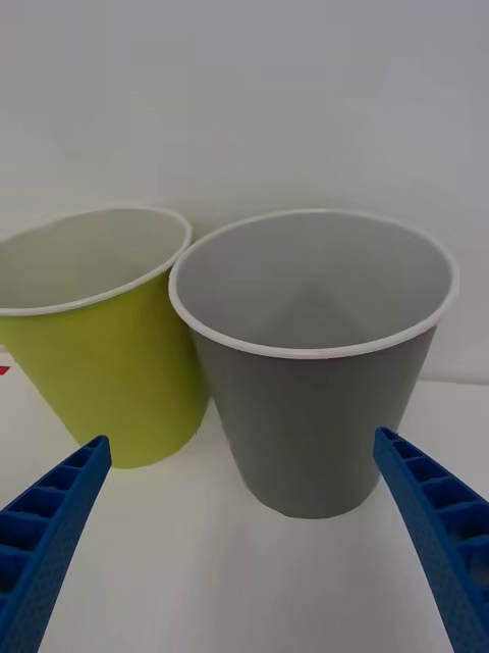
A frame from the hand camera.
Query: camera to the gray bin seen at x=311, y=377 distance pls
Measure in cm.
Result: Close to 23.2 cm.
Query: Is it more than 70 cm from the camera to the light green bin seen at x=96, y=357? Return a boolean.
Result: false
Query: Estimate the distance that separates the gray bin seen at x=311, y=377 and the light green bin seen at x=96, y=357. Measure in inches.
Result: Straight line: 7.2 in.
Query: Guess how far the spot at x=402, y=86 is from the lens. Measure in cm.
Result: About 31.6 cm.
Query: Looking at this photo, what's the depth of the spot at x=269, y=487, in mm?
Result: The camera is 358 mm from the spot at x=269, y=487.
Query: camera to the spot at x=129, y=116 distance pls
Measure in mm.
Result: It's roughly 370 mm from the lens.
